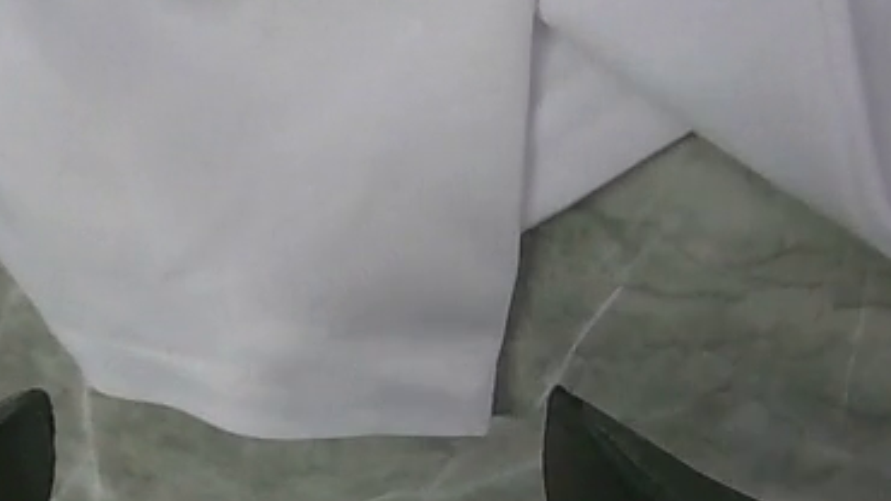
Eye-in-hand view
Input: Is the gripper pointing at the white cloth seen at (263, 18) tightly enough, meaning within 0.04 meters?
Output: Yes.
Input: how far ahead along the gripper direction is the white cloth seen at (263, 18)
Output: 7.4 centimeters.
